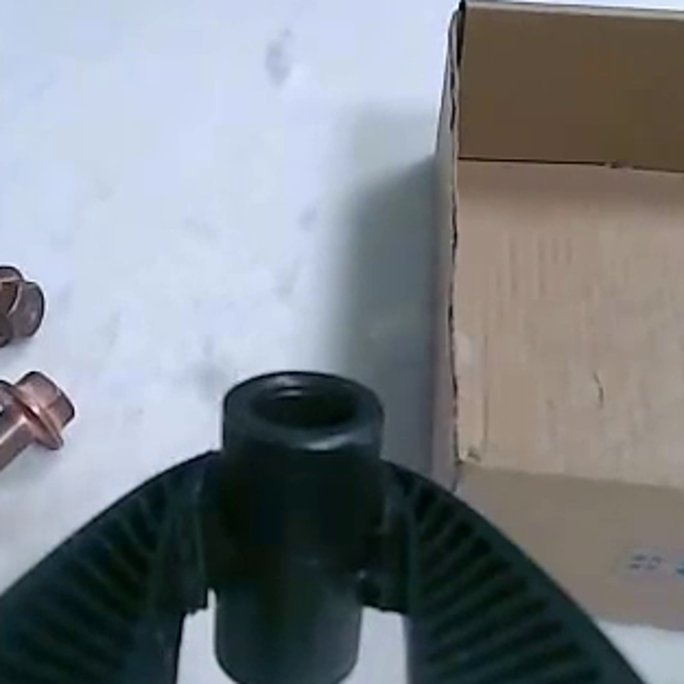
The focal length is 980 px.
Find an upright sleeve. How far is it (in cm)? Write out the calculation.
Position in the image: (298, 573)
Endpoints: (204, 540), (389, 527)
Span in pixels = sqrt((389 - 204)^2 + (540 - 527)^2) = 185 px
Actual span: about 2.3 cm
Distance = focal length * actual span / span in pixels = 980 * 2.3 / 185 = 12.2 cm
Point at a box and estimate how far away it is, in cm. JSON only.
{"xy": [650, 564], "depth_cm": 17.5}
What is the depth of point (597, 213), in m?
0.268
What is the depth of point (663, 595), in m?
0.183
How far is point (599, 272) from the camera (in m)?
0.254
